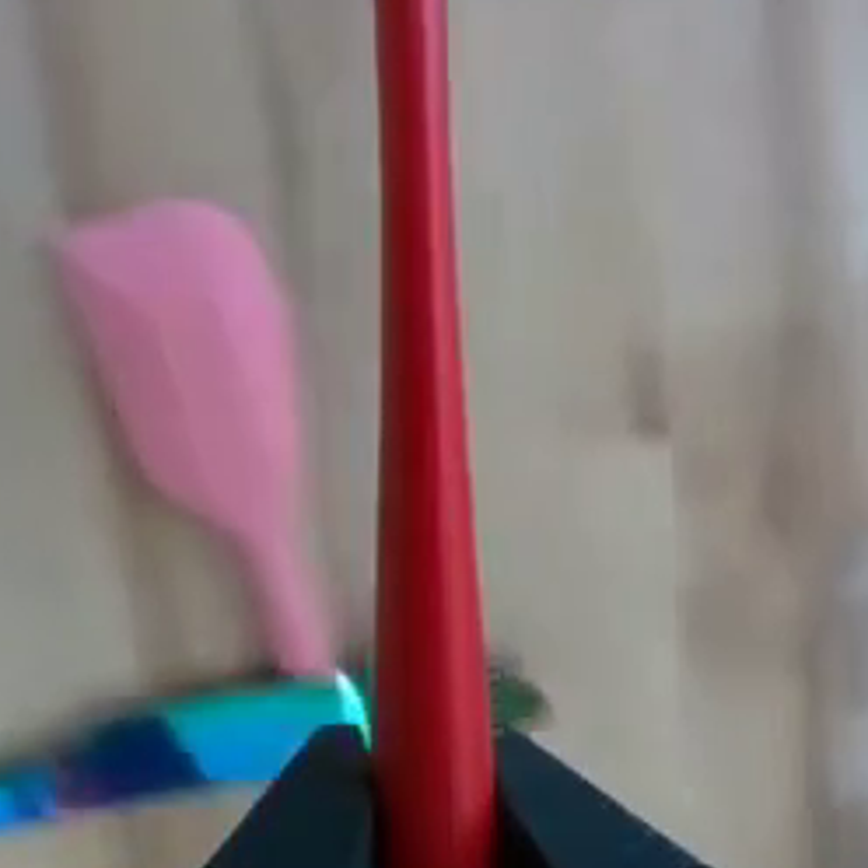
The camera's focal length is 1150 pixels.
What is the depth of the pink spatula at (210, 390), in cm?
23.8
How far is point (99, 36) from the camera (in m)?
0.22
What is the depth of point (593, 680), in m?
0.28
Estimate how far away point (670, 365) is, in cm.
26.8
